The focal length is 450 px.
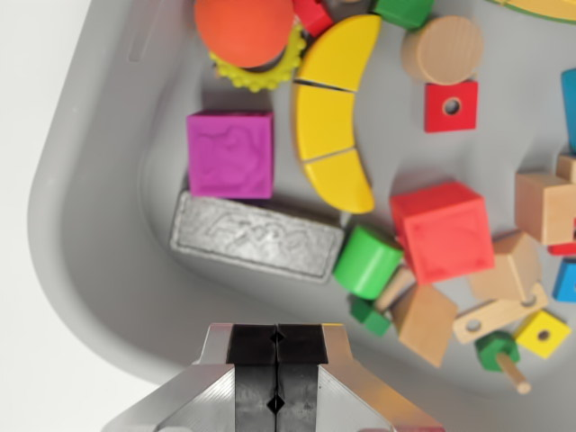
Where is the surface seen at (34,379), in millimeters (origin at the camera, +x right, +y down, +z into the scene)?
(-242, 151, 429)

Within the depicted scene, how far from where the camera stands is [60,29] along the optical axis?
33.2 centimetres

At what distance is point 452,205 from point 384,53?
0.120m

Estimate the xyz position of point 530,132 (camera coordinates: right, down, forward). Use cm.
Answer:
(18.2, -6.5, 35.3)

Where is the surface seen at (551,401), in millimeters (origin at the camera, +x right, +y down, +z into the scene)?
(231, 165, 411)

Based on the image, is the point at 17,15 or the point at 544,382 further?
the point at 544,382

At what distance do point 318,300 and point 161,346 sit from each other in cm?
14.4

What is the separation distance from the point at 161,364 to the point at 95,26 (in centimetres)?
19.3

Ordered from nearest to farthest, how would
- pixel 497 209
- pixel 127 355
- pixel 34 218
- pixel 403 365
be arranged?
pixel 34 218, pixel 127 355, pixel 497 209, pixel 403 365

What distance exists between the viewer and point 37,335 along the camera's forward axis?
41.3cm

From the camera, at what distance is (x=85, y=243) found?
0.280 m

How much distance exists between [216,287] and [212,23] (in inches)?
7.83

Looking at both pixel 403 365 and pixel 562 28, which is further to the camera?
pixel 403 365

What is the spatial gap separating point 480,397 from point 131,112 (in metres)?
0.381

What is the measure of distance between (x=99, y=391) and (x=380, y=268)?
293 millimetres

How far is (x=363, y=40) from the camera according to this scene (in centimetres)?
30.1

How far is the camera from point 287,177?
357 mm

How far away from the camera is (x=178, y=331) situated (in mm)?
308

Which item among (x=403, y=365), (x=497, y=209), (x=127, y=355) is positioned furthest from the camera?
(x=403, y=365)

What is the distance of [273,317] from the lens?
0.371 meters

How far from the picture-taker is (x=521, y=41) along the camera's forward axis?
13.02 inches

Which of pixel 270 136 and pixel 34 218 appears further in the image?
pixel 270 136

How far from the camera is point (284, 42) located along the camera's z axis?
0.910 feet
